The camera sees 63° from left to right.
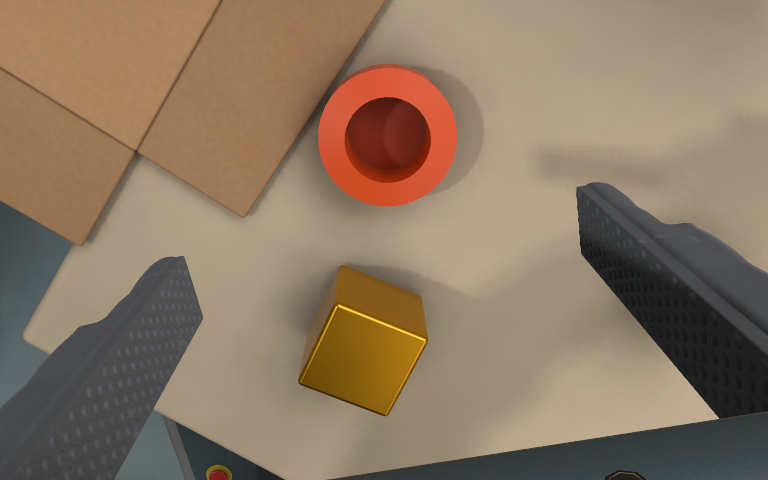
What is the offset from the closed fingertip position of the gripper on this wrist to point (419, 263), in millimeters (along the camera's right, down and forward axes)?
(28, 14, 284)

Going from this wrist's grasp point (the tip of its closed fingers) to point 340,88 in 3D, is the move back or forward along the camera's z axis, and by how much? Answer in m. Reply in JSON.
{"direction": "forward", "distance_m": 0.203}

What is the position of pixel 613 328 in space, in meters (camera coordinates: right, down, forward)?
(0.188, 0.072, 0.514)

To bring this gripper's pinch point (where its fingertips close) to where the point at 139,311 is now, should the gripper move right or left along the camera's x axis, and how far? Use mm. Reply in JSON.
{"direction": "left", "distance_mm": 65}

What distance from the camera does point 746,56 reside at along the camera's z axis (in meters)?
0.44

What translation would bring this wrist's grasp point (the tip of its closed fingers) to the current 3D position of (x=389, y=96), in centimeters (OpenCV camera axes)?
(0.4, -9.8, 20.1)

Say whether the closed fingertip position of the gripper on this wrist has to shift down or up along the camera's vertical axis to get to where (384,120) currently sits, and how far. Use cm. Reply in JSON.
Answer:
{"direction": "up", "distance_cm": 9.1}

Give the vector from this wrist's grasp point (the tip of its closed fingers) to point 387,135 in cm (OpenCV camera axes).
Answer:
(0.3, -8.1, 24.8)

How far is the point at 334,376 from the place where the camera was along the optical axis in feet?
1.46

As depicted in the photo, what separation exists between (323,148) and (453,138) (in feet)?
0.29

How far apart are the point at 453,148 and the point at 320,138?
9.0 cm

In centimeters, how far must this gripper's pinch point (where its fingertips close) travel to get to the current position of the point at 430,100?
22.8

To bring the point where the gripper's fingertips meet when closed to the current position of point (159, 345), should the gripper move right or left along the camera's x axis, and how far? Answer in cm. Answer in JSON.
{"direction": "left", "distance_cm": 6.3}

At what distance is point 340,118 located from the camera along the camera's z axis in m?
0.41

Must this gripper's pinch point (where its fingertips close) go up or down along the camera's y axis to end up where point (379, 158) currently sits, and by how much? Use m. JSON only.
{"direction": "up", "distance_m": 0.065}

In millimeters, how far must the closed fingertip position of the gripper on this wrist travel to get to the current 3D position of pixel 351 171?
226

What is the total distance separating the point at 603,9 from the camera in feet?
1.40

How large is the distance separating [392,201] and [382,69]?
0.09 m

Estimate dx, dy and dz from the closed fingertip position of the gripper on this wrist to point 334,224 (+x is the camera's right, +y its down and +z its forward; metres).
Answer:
(-0.038, -0.017, 0.272)

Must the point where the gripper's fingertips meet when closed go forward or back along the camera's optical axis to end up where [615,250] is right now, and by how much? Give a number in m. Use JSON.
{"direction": "back", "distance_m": 0.036}
